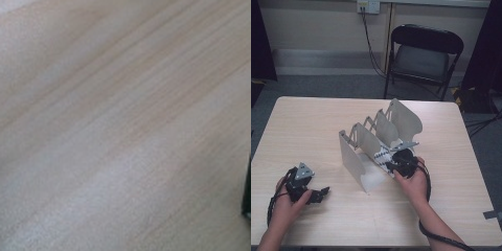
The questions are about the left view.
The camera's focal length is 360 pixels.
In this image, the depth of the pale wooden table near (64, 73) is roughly 12.9 centimeters.
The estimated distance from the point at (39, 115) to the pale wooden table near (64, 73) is 1.9 centimeters.
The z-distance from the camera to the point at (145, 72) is 13.4 centimeters.
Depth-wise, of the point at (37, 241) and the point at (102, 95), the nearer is the point at (37, 241).
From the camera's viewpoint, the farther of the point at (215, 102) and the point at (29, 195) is the point at (215, 102).
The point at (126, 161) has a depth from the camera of 11.6 centimeters.
